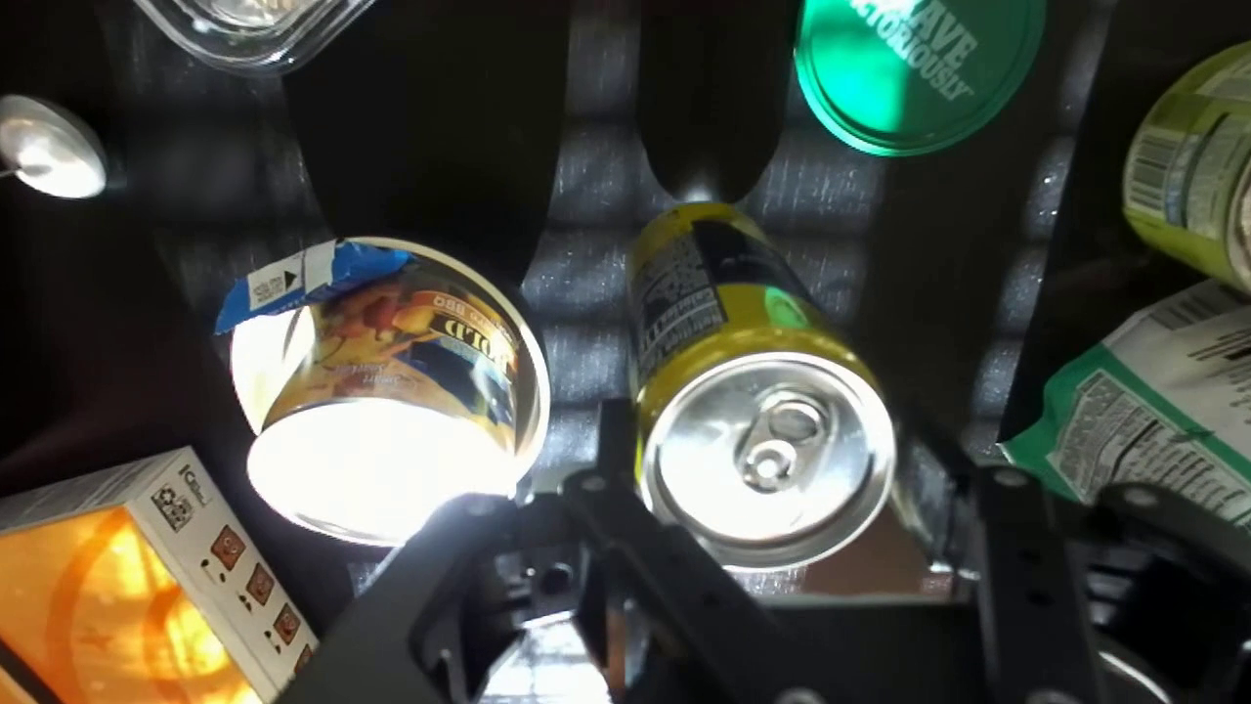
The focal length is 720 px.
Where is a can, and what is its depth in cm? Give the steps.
Location: (766, 448)
Edge pixels: (638, 391), (873, 380)
Size in the image = √((873 − 638)² + (391 − 380)²) = 235 px
Actual size ≈ 5.0 cm
Distance from the camera = focal length × actual size ÷ size in the image = 720 × 5.0 ÷ 235 = 15.3 cm
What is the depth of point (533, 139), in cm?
27.7
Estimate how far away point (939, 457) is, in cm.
13.4
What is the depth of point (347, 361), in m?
0.217
